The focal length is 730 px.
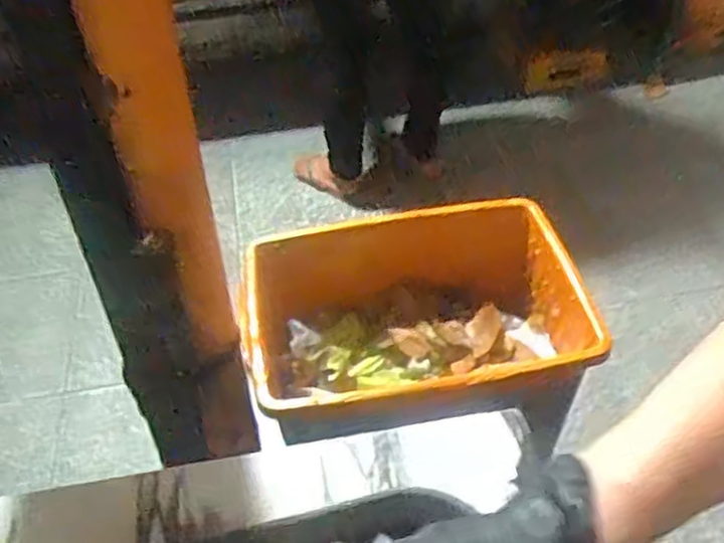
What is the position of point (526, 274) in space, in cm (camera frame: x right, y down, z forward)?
(25.3, 0.4, 112.4)

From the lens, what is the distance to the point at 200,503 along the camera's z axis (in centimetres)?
48.1

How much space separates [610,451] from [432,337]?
745 mm

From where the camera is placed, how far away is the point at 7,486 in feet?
5.147

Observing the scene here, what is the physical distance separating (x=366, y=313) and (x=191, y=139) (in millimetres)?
464

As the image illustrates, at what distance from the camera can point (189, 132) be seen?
2.503 ft

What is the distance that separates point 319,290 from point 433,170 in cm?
121.0

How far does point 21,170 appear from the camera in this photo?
2076 millimetres

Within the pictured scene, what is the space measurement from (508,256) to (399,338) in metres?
0.216

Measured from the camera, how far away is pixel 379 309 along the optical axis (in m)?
1.148

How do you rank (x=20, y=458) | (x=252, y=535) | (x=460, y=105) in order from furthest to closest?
1. (x=460, y=105)
2. (x=20, y=458)
3. (x=252, y=535)

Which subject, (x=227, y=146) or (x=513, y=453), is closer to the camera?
(x=513, y=453)

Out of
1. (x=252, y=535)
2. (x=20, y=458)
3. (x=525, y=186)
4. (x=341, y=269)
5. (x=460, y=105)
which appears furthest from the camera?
(x=525, y=186)

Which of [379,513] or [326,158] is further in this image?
[326,158]

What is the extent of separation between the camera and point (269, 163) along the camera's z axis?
2.308m

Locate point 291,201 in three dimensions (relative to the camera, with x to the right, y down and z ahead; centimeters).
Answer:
(-21.1, -20.8, 218.2)

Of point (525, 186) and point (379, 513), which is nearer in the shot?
point (379, 513)

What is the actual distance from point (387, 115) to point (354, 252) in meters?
1.004

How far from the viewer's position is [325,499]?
0.480 m

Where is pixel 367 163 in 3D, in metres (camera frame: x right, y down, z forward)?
(0.016, -0.311, 2.108)

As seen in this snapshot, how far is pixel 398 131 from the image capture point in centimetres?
205.5

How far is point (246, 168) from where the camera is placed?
224.4 cm

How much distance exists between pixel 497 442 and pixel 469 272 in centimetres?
64.5
